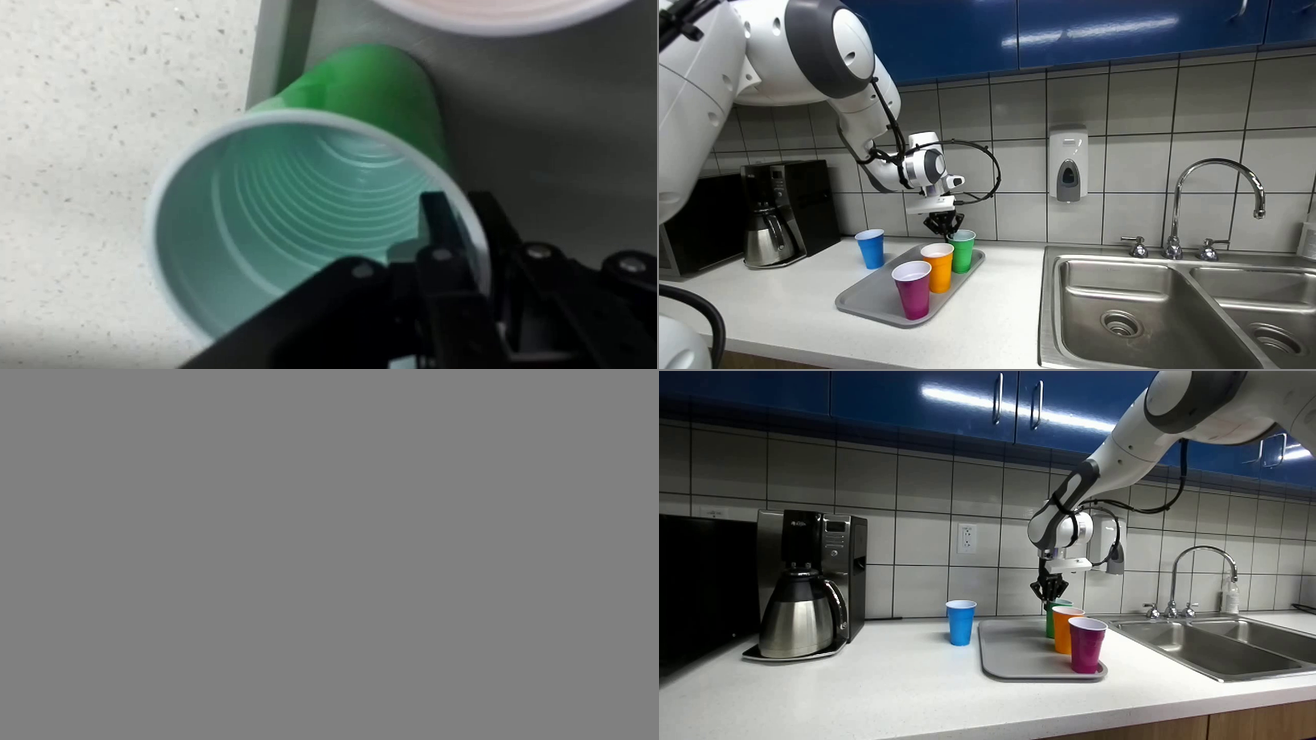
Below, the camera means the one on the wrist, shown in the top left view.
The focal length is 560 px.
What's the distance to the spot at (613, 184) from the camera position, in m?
0.256 m

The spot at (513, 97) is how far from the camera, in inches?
9.5 in

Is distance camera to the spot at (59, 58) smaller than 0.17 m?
no

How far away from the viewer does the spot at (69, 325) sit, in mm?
355 mm

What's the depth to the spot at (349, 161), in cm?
24.3 cm

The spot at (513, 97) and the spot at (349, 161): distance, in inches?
3.0 in

